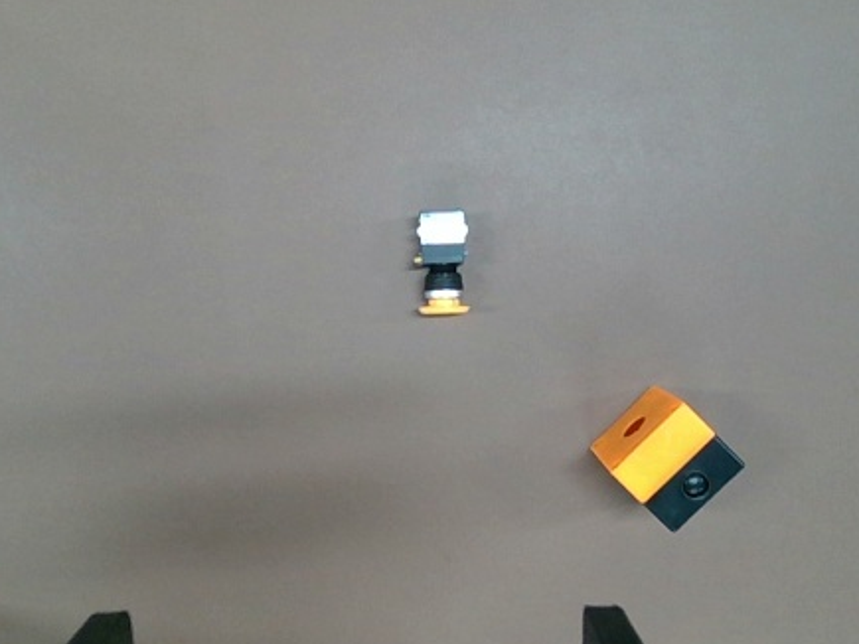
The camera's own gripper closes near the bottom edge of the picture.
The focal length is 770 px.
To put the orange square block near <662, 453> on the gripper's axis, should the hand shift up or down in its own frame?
In the gripper frame, pointing straight at the orange square block near <662, 453> requires the gripper to move down.
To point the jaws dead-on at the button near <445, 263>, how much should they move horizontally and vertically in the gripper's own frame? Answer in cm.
To line the gripper up with the button near <445, 263> in its own frame, it should move 4.1 cm to the right and 7.2 cm up.
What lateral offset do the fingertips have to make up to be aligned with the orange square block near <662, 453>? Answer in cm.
Roughly 19.2 cm to the right for the orange square block near <662, 453>.
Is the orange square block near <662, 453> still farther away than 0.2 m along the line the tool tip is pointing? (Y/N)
Y
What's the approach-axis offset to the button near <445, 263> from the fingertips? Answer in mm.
Approx. 422 mm.
